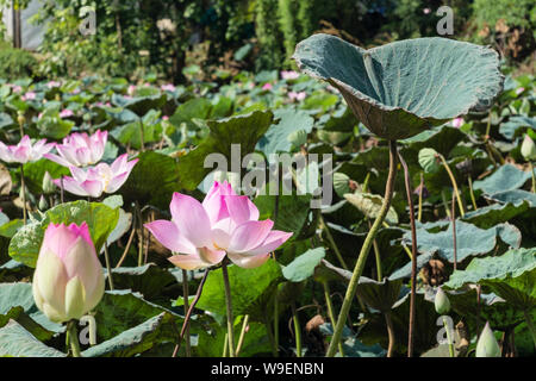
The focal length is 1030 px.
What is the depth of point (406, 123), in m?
1.68
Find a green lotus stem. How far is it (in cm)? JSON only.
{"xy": [365, 253], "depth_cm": 168.3}
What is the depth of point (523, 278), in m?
1.92
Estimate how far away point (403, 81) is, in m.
1.92
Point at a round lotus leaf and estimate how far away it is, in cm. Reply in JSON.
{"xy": [405, 79], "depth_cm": 192.6}
